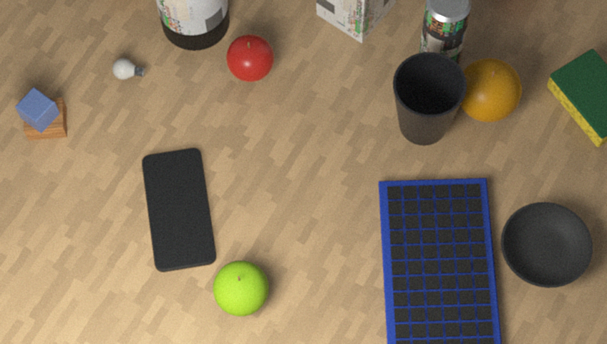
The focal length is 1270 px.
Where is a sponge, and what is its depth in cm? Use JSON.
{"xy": [584, 93], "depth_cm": 155.1}
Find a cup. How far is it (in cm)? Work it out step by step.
Location: (427, 94)
Edge pixels: (404, 136), (444, 55)
Size in pixels = √((444 − 404)² + (136 − 55)²) = 90 px
Real size ≈ 11.4 cm
Depth = focal length × real size ÷ size in pixels = 1270 × 11.4 ÷ 90 = 160.9 cm
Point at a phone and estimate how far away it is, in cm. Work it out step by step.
Location: (178, 210)
Edge pixels: (148, 214), (208, 205)
Size in pixels = √((208 − 148)² + (214 − 205)²) = 61 px
Real size ≈ 7.3 cm
Depth = focal length × real size ÷ size in pixels = 1270 × 7.3 ÷ 61 = 152.0 cm
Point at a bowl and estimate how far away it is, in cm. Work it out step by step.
Location: (546, 244)
Edge pixels: (514, 212), (578, 276)
Size in pixels = √((578 − 514)² + (276 − 212)²) = 91 px
Real size ≈ 10.5 cm
Depth = focal length × real size ÷ size in pixels = 1270 × 10.5 ÷ 91 = 146.5 cm
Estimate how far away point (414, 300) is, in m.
1.462
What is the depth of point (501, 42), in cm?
161.6
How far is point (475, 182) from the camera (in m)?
1.524
